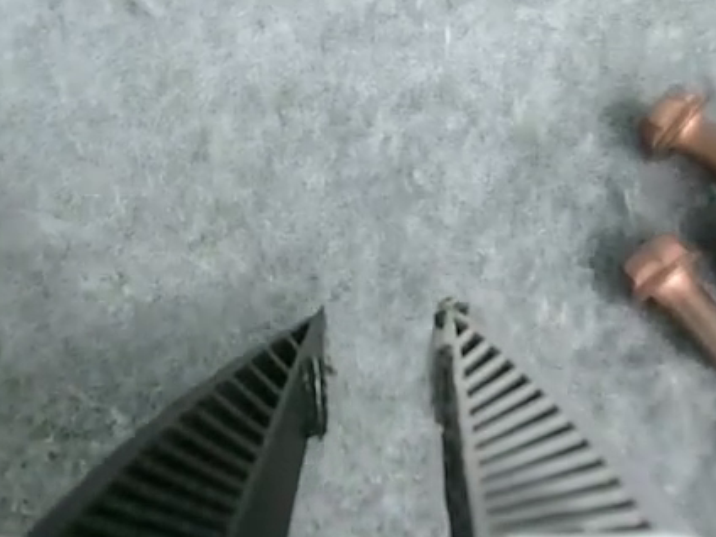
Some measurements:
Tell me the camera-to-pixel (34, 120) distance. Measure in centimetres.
22.4

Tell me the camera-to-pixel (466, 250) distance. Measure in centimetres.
19.1

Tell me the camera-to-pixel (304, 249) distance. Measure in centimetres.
19.7

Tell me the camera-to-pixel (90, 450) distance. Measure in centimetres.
18.5

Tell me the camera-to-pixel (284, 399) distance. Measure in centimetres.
10.9

